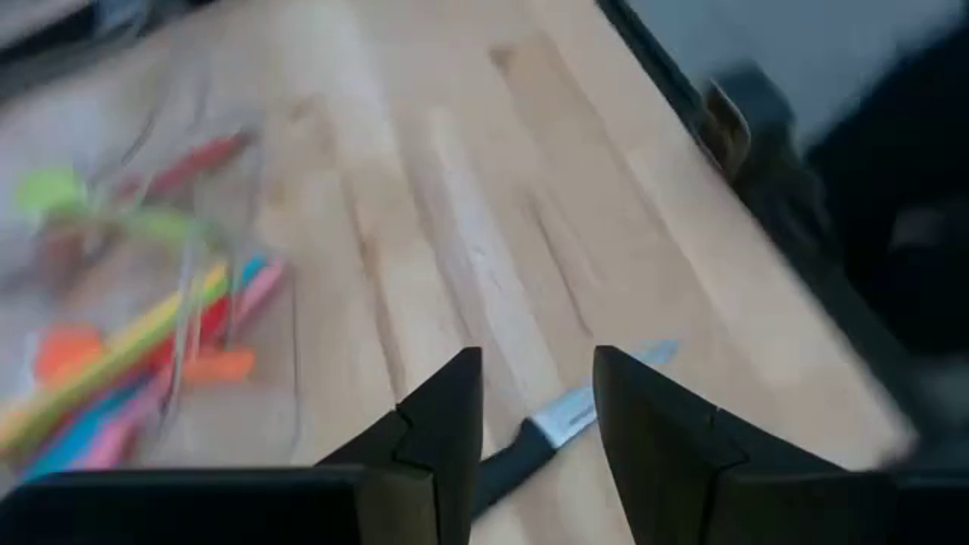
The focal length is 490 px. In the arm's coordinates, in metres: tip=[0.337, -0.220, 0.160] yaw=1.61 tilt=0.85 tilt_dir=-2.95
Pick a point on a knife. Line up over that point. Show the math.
Knife: pixel (568, 424)
Going straight down, the gripper lands at: (564, 460)
Error right in the image ≈ 0.004 m
Error up in the image ≈ 0.017 m
Image right, in the arm's axes = (cos(yaw), sin(yaw)) = (cos(1.61), sin(1.61)) = (-0.039, 0.999)
Image up, in the arm's axes = (-sin(yaw), cos(yaw)) = (-0.999, -0.039)
Move = error right × image right + error up × image up = 0.004 × (-0.039, 0.999) + 0.017 × (-0.999, -0.039) = (-0.017, 0.003) m
Goal = tip + move = (0.337, -0.220) + (-0.017, 0.003) = (0.320, -0.217) m
Distance to move = √((-0.017)² + 0.003²) = 0.017 m
Lined up before moving (within 0.02 m)? 0.017 < 0.02, so yes
